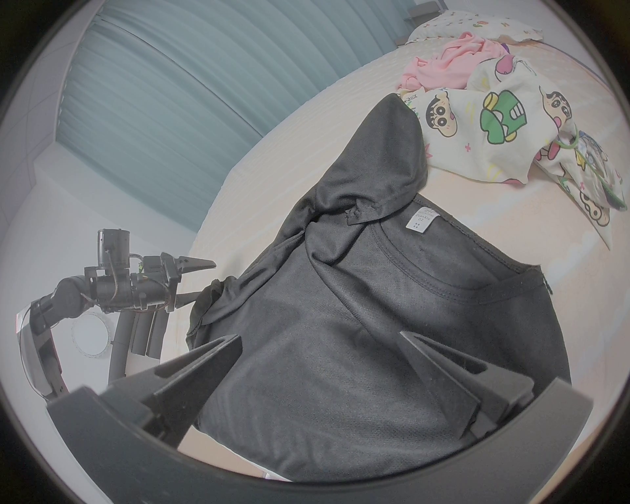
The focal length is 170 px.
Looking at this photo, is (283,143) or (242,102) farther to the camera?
(242,102)

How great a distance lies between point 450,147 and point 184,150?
6.511 feet

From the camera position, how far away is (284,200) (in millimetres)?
328

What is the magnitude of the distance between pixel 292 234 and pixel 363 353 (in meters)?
0.172

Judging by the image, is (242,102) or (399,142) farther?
(242,102)

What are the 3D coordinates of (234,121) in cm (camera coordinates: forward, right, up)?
(112.1, -66.6, 109.9)

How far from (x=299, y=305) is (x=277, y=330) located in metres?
0.043

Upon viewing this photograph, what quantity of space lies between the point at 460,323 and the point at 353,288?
9.0 cm

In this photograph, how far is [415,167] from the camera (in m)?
0.143

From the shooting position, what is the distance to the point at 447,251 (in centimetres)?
11.8

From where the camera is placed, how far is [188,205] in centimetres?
179.6

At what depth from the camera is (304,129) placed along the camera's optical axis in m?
0.508

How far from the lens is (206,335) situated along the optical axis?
29.3 centimetres

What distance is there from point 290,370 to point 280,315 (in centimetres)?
6.6

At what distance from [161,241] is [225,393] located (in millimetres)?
2382

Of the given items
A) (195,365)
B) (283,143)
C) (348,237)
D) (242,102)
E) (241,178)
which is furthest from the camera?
(242,102)

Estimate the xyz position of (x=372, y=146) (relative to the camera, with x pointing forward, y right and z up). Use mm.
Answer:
(158, 62, 113)

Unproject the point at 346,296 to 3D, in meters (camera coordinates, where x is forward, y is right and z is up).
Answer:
(0.146, 0.029, -0.038)

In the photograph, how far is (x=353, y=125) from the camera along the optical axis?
0.311m

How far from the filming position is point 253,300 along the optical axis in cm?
24.5

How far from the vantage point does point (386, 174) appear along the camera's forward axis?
0.157 meters

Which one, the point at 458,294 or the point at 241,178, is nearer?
the point at 458,294

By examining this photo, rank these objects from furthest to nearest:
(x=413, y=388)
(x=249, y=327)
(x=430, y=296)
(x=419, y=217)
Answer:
(x=249, y=327), (x=419, y=217), (x=430, y=296), (x=413, y=388)
